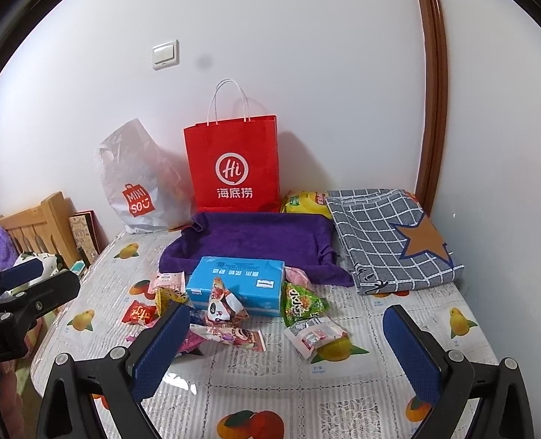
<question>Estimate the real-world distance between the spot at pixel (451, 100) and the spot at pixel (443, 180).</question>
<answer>9.9 in</answer>
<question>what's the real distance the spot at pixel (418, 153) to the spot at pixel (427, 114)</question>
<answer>5.4 in</answer>
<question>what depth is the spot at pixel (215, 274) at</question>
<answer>14.3 in</answer>
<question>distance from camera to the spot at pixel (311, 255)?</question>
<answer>18.8 in</answer>
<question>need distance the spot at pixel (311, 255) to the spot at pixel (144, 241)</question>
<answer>17.7 in</answer>
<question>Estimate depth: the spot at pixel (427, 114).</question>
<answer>21.0 in</answer>
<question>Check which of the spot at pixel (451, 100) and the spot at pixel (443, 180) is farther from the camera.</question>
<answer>the spot at pixel (443, 180)</answer>
